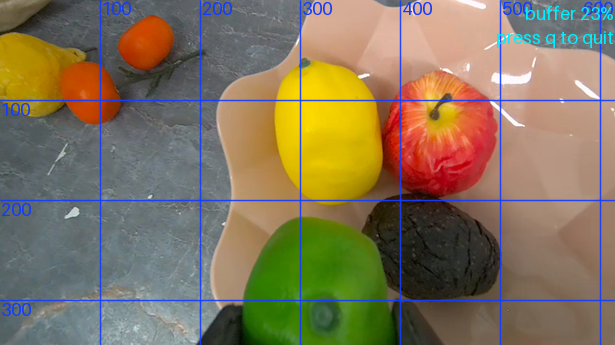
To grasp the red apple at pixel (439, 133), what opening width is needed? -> My estimate is 59 mm.
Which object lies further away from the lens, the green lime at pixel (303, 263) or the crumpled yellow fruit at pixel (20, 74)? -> The crumpled yellow fruit.
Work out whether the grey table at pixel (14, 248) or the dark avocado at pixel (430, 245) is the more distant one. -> The grey table.
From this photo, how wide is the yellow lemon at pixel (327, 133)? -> It measures about 58 mm.
